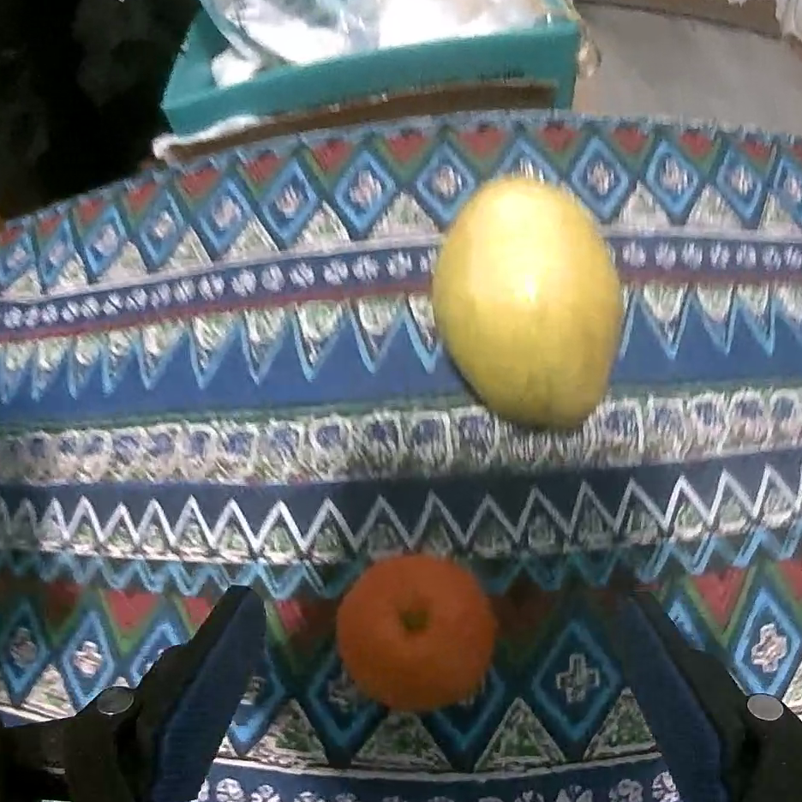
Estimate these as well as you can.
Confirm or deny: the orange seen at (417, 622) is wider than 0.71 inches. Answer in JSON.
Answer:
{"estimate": true}
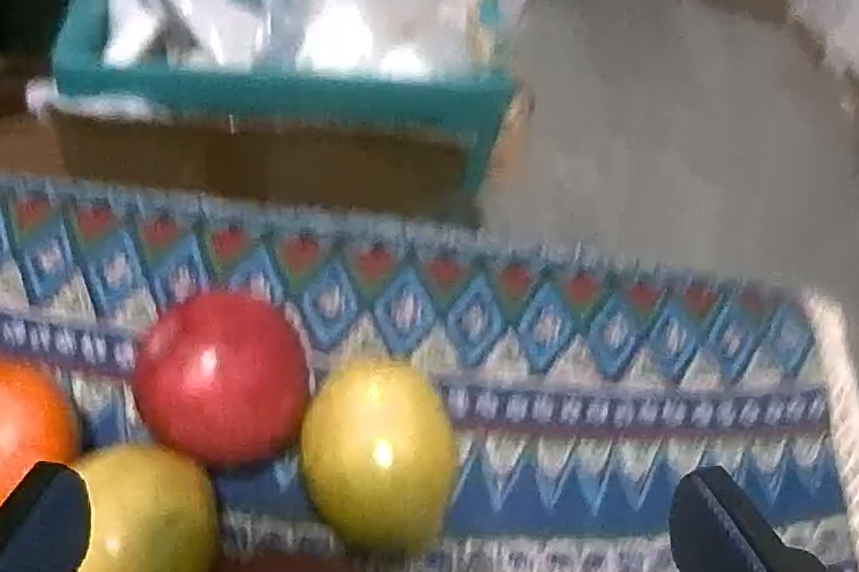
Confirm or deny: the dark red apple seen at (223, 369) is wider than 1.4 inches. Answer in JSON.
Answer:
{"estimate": true}
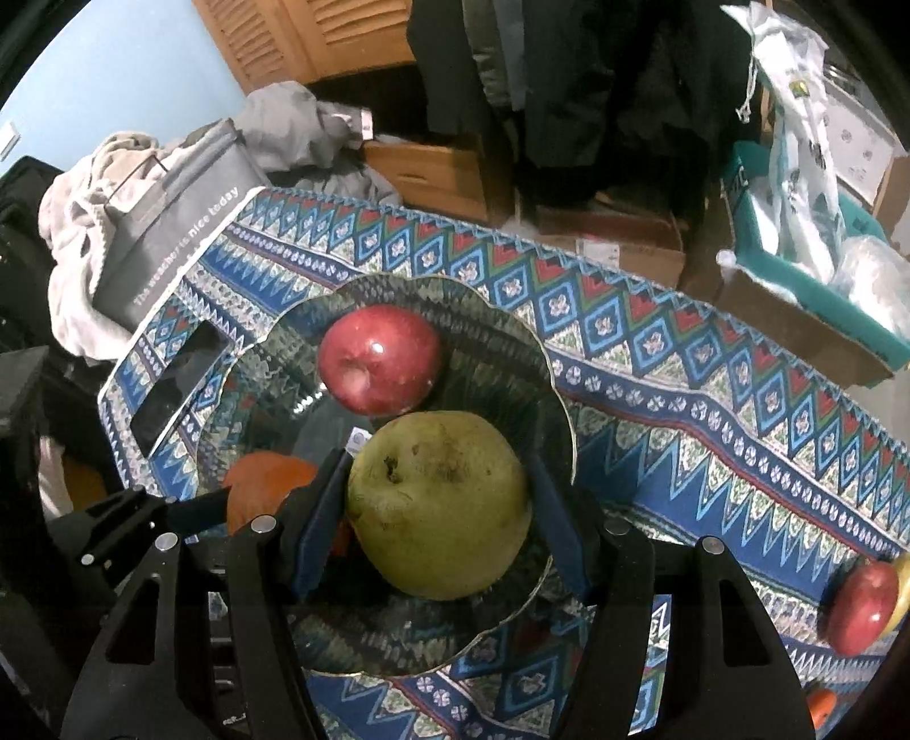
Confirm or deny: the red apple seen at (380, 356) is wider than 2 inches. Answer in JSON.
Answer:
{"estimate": true}
